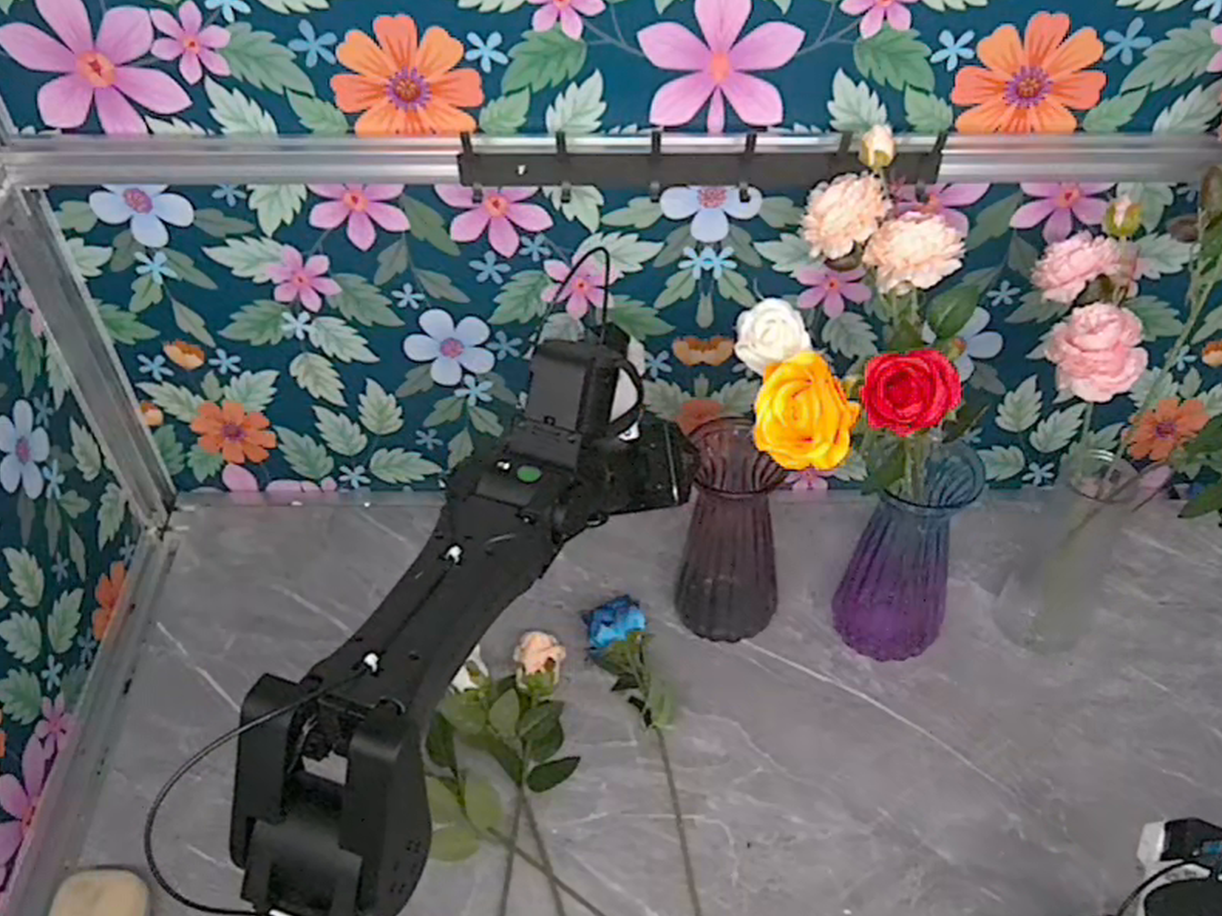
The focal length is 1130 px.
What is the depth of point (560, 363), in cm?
75.0
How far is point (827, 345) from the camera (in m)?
1.117
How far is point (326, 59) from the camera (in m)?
0.890
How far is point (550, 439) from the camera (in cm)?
76.5
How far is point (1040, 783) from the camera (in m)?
1.006
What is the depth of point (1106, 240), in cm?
91.2
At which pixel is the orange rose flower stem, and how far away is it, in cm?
(805, 416), 70.0 cm
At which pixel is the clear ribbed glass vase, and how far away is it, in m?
(1076, 563), 1.027 m
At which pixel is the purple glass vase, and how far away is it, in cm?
(893, 590), 102.0 cm
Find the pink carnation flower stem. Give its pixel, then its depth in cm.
(1097, 339), 87.4 cm
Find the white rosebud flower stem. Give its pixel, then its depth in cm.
(768, 329), 74.4 cm
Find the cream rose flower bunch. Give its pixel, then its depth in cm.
(859, 217), 88.0 cm
